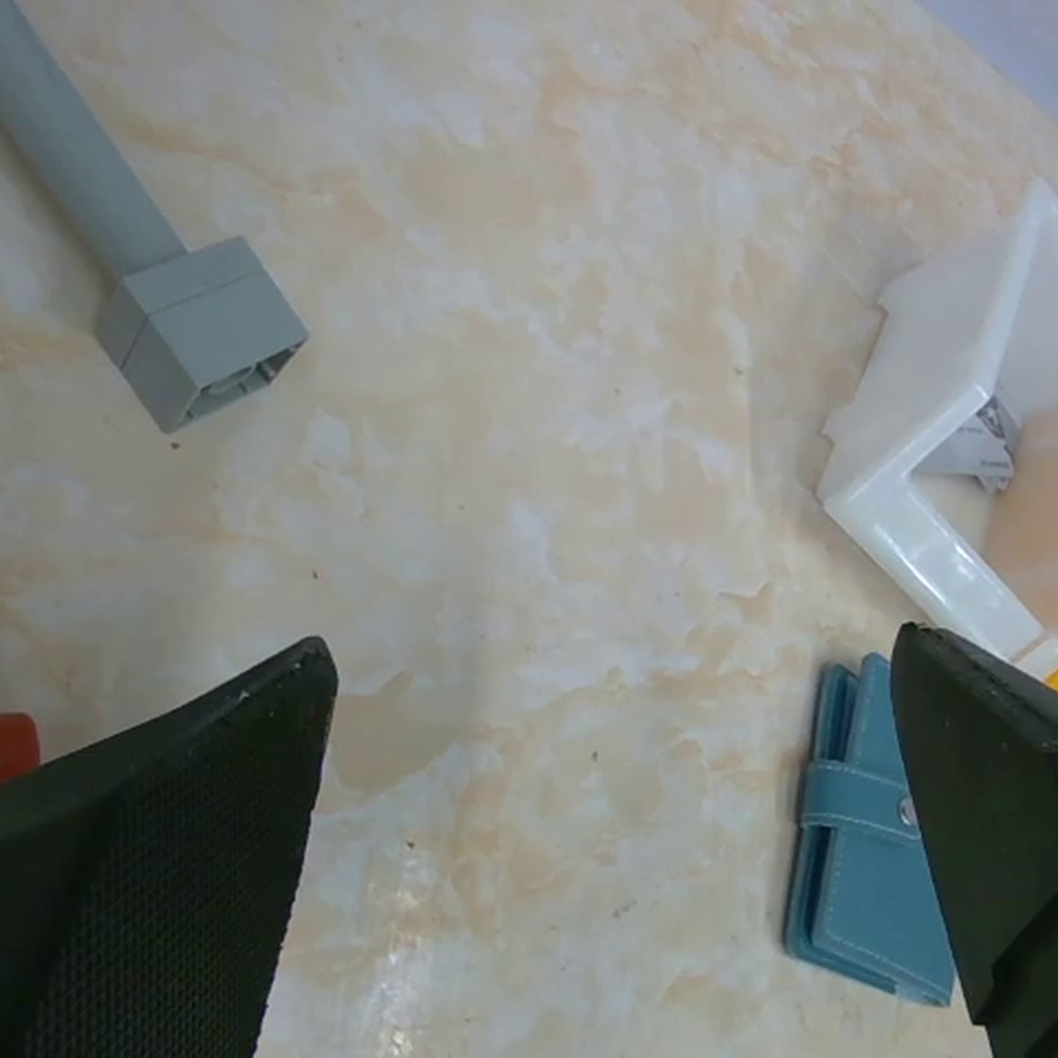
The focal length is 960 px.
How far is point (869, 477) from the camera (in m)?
0.337
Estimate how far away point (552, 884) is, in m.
0.266
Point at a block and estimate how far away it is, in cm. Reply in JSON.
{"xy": [199, 320], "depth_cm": 21.4}
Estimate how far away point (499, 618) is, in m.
0.279
